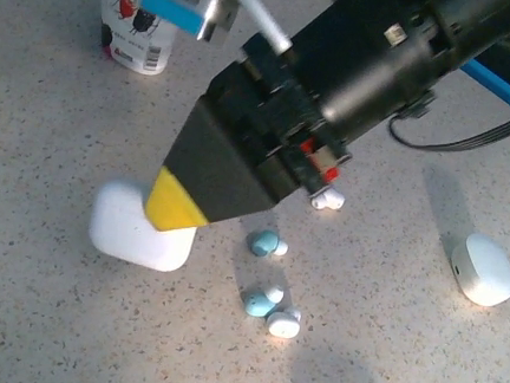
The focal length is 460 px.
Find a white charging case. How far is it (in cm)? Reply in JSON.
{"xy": [482, 270], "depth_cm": 35.9}
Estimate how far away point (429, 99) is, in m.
0.205
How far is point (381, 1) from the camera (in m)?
0.182
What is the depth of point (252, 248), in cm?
33.4
